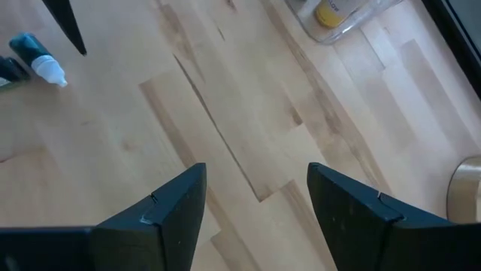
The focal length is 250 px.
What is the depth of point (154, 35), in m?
0.24
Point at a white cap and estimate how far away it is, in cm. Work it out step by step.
Position in the image: (46, 66)
Edge pixels: (44, 78), (59, 64)
Apparent size = √((59 - 44)² + (78 - 64)²) = 21 px
Physical size ≈ 1.6 cm
Distance = focal length · physical size / apparent size = 250 · 1.6 / 21 = 19.0 cm
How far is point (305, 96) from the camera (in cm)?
27.3
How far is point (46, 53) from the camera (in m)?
0.19
